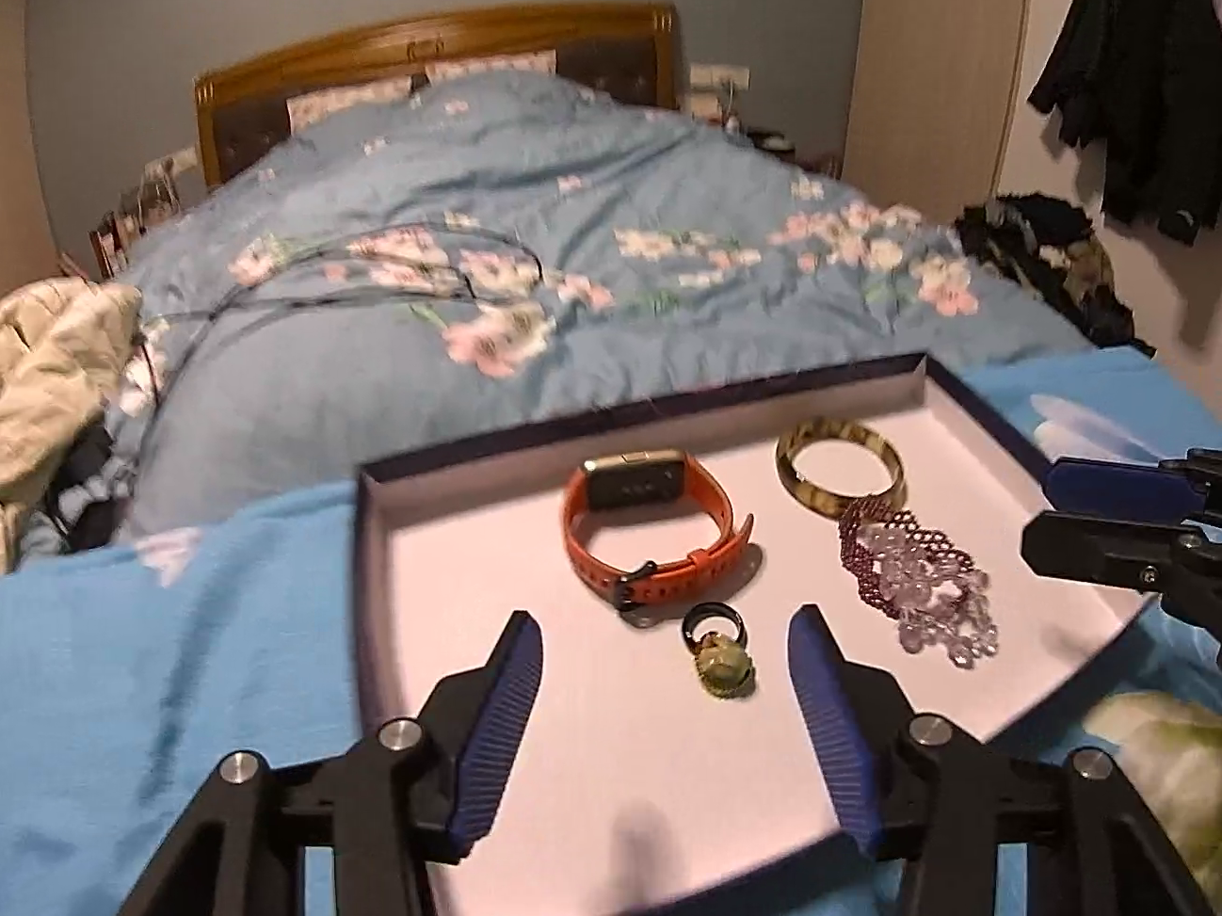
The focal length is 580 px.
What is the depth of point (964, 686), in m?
0.182
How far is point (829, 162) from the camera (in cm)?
231.4
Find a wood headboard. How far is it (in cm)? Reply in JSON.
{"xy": [616, 48], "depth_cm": 167.3}
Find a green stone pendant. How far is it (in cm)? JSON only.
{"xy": [726, 668], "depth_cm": 17.8}
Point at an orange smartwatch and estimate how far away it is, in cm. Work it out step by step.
Pixel: (652, 477)
Opposite edges: (583, 463), (706, 588)
Span in pixels = √((706 − 583)² + (588 − 463)²) = 175 px
Actual span ≈ 6.8 cm
Depth = focal length × actual span ÷ span in pixels = 580 × 6.8 ÷ 175 = 22.5 cm
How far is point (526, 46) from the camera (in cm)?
158.5
